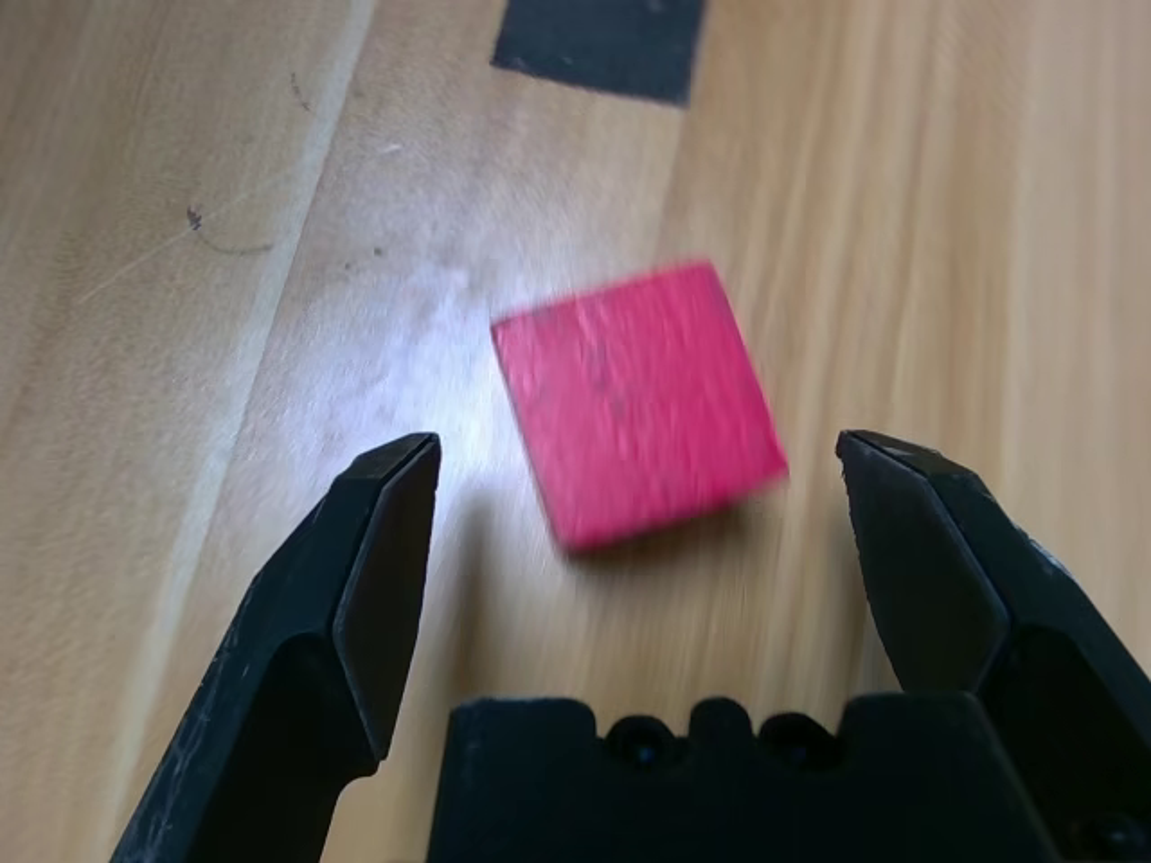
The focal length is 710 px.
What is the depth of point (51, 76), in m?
0.164
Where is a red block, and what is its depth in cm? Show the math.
Pixel: (637, 396)
Edge pixels: (525, 440), (752, 369)
Apparent size = sqrt((752 - 525)^2 + (440 - 369)^2) = 238 px
Physical size: about 3.7 cm
Distance = focal length * physical size / apparent size = 710 * 3.7 / 238 = 11.0 cm
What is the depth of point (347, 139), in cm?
16.2
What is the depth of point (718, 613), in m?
0.139
